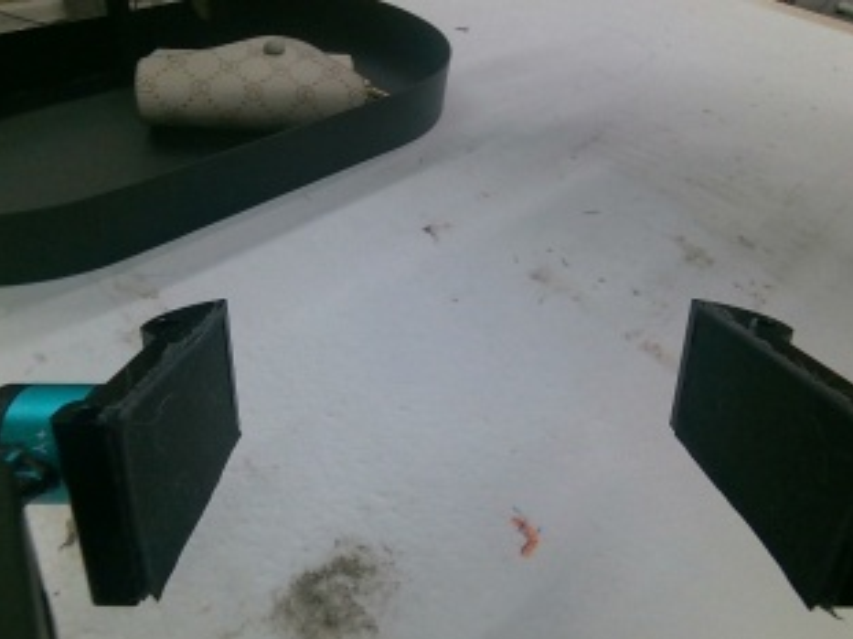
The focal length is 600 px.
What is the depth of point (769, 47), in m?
0.459
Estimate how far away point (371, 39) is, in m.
0.375
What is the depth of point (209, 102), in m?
0.277
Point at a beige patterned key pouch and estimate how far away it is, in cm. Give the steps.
Pixel: (264, 83)
Endpoints: (135, 82), (368, 82)
Span in pixels = 368 - 135 = 233 px
True span ~ 10.8 cm
Depth = focal length * true span / span in pixels = 600 * 10.8 / 233 = 27.8 cm
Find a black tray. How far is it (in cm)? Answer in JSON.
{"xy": [4, 182], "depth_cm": 25.6}
